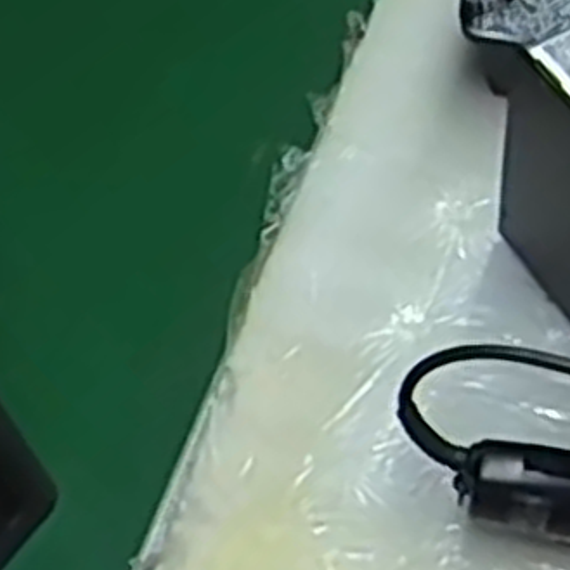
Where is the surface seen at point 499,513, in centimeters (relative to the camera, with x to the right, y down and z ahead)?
(9.5, 10.1, 52.9)

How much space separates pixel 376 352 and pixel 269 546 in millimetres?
115

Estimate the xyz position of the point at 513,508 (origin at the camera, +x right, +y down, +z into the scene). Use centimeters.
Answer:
(10.0, 9.8, 52.7)

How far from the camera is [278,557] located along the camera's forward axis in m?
0.566

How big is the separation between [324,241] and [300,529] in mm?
170

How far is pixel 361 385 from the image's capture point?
60.8 cm

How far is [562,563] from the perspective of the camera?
544 mm

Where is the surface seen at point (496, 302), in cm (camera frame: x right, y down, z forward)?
(11.0, 0.9, 63.1)

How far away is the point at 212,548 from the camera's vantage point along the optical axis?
571 mm

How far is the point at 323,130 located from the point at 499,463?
0.259 m

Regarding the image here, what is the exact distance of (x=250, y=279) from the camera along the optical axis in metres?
0.651

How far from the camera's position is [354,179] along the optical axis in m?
0.693

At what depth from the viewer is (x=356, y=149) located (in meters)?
0.703

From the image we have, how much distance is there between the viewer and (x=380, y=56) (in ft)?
2.439

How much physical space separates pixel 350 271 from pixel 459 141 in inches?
4.34

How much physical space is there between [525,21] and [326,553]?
12.28 inches

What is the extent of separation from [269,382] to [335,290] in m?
0.065

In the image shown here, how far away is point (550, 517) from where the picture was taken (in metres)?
0.521

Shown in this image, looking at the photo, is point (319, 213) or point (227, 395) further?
point (319, 213)
